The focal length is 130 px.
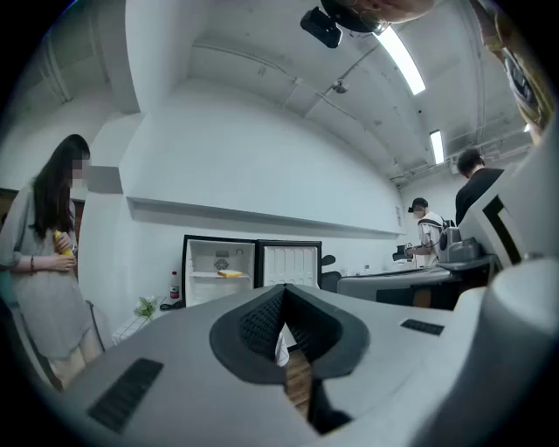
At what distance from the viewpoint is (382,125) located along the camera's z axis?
1.617m

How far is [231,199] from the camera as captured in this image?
948mm

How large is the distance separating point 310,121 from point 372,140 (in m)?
1.243

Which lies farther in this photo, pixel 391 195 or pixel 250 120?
pixel 391 195

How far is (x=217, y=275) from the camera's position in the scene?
69.0 centimetres

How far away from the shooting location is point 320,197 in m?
1.392

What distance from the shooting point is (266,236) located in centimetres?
117.5

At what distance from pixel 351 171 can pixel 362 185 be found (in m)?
0.311

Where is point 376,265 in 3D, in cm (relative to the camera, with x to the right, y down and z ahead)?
(170.0, 76.8, 199.6)

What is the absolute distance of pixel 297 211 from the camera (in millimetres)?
1216

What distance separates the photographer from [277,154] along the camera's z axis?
3.988 ft

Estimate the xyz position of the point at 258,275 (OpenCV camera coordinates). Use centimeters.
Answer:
(-11.6, 28.0, 66.9)

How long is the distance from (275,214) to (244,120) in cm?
100.1

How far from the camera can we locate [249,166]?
1.057 m

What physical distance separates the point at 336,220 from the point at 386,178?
263.0 centimetres

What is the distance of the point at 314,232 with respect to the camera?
1434mm

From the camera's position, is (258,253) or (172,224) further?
(172,224)

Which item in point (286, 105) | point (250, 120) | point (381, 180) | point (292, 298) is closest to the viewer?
point (292, 298)

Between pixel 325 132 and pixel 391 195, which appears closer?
pixel 325 132

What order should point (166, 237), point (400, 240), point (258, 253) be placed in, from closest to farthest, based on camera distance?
point (258, 253)
point (166, 237)
point (400, 240)

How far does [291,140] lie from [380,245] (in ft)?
7.897

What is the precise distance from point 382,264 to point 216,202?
9.467ft

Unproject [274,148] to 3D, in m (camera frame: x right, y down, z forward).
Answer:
(-0.060, -0.742, 1.214)
